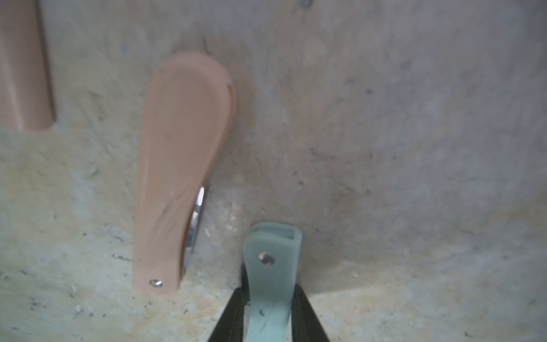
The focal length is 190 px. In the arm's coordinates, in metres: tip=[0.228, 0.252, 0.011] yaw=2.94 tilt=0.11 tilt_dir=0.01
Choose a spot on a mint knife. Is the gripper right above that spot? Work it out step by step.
Mint knife: at (272, 266)
Where the gripper would land: (271, 289)
Offset right in the picture ≈ 0.000 m
Offset up in the picture ≈ 0.023 m
Picture right, in the arm's axes = (cos(yaw), sin(yaw)) = (cos(2.94), sin(2.94)) = (-0.980, 0.200)
Picture up, in the arm's axes = (-sin(yaw), cos(yaw)) = (-0.200, -0.980)
Move = offset right × picture right + offset up × picture up = 0.000 × (-0.980, 0.200) + 0.023 × (-0.200, -0.980) = (-0.005, -0.023) m
Target = tip + move = (0.228, 0.252) + (-0.005, -0.023) = (0.223, 0.229) m
Length of the move = √((-0.005)² + (-0.023)²) = 0.024 m
Lined up (within 0.02 m)? 0.024 ≥ 0.02, so no
